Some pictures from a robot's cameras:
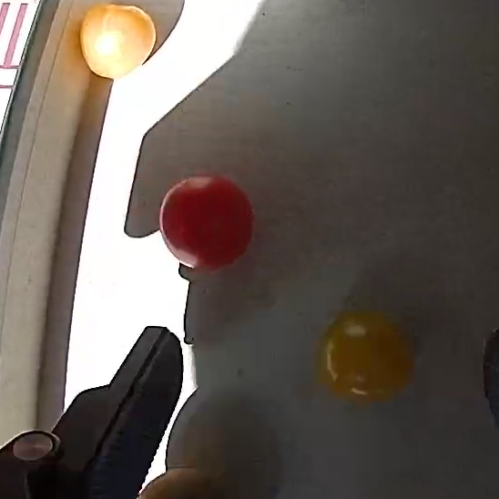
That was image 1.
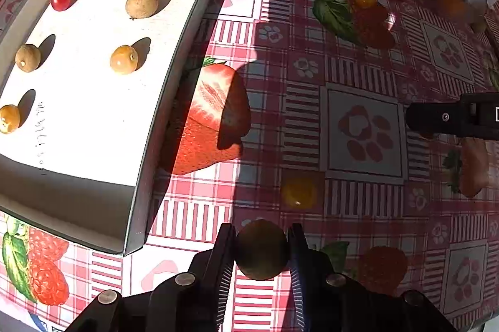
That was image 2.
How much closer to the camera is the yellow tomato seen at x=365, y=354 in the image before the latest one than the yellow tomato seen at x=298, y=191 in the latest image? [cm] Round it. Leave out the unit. 3
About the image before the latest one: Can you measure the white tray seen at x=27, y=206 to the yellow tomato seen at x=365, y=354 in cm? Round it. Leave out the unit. 9
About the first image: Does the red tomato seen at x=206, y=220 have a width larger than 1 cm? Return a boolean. true
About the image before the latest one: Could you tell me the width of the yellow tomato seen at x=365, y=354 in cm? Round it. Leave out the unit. 2
